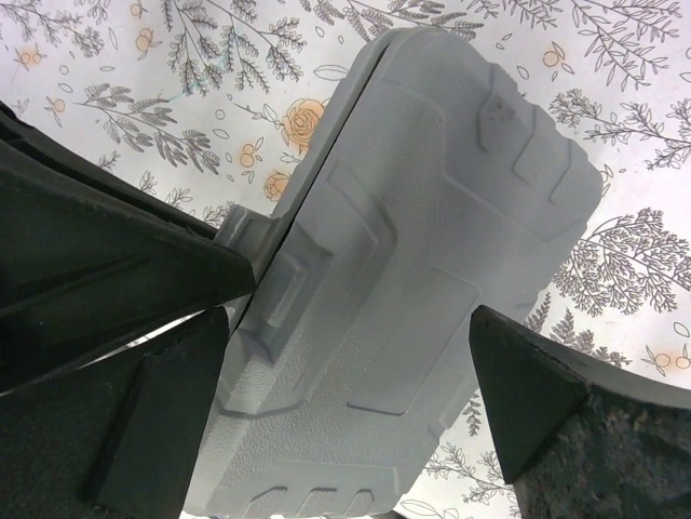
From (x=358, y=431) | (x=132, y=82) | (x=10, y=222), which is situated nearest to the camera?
(x=10, y=222)

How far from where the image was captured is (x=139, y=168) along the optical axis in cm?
26.6

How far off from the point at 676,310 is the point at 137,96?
1.066 ft

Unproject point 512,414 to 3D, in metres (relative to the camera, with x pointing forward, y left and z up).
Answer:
(0.109, -0.042, -0.039)

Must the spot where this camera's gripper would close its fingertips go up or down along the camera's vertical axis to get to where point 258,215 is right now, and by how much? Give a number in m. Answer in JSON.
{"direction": "up", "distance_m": 0.035}

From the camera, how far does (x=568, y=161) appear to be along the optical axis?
159mm

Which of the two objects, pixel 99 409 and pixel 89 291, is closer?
pixel 99 409

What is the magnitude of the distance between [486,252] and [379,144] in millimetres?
58

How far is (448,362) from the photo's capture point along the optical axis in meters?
0.172

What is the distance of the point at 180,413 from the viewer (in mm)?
109

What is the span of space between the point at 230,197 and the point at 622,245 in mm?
215

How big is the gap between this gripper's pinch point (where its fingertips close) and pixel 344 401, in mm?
34

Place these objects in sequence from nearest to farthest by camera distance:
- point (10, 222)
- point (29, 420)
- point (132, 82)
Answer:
point (29, 420) → point (10, 222) → point (132, 82)

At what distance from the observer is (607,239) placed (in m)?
0.210

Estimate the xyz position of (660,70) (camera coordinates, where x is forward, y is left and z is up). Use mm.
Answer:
(199, -148, 92)

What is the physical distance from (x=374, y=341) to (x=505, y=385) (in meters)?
0.051

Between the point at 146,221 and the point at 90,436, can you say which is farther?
the point at 146,221

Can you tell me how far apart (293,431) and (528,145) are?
133 mm

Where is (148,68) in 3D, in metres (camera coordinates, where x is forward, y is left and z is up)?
(0.258, 0.124, 0.121)

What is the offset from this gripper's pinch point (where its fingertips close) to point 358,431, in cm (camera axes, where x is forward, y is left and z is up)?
(2.0, -0.5, -4.8)

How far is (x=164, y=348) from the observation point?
0.102m

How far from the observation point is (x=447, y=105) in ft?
0.433

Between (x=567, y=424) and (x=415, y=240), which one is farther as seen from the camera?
(x=415, y=240)

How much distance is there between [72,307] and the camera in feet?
0.392

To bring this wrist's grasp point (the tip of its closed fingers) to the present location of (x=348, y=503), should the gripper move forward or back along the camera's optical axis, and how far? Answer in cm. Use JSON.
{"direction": "forward", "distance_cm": 3.9}

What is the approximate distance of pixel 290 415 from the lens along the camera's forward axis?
15.1 cm

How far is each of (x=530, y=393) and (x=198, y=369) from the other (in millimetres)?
89
